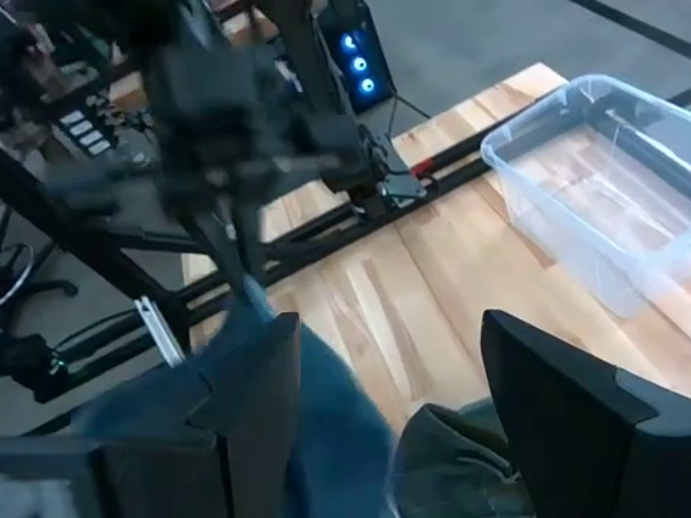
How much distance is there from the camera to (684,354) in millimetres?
492

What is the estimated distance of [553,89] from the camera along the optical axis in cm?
80.3

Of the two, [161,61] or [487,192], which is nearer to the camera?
[161,61]

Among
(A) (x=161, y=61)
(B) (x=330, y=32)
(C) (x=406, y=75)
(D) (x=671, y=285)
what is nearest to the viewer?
(A) (x=161, y=61)

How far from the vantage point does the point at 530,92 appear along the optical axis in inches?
31.97

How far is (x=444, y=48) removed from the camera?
2.444 metres

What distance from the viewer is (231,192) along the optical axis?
0.282 m

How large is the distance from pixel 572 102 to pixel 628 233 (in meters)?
0.190

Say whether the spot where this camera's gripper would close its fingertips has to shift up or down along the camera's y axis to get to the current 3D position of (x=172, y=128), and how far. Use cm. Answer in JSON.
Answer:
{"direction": "up", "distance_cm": 9.2}

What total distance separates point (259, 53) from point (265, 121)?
3.9 cm

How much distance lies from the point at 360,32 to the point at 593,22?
3.589ft

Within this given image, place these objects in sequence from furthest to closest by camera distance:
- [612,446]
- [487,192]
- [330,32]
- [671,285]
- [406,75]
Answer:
[406,75] > [330,32] > [487,192] > [671,285] > [612,446]

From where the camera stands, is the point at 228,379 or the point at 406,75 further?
the point at 406,75

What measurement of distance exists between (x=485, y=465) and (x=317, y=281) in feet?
1.199

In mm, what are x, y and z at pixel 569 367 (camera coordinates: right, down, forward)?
(36, 17, 74)

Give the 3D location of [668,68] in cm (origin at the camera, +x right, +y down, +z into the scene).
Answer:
(128.4, -75.8, 180.6)

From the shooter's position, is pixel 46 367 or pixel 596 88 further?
pixel 46 367

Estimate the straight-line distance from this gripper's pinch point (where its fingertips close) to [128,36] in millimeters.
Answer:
262

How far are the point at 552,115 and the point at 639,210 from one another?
0.172 meters

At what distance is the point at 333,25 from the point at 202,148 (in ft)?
6.547

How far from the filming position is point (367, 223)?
746 mm

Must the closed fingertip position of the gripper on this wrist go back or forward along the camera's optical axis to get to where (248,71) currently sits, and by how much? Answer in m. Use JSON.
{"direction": "forward", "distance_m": 0.143}

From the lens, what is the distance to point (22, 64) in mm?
1531

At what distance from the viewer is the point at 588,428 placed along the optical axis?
6.5 centimetres

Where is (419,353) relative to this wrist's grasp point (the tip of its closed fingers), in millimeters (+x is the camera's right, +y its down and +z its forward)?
(83, 103, 494)

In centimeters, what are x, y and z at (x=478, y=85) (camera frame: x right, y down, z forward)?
(62.0, -80.8, 215.4)

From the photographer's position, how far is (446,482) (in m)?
0.486
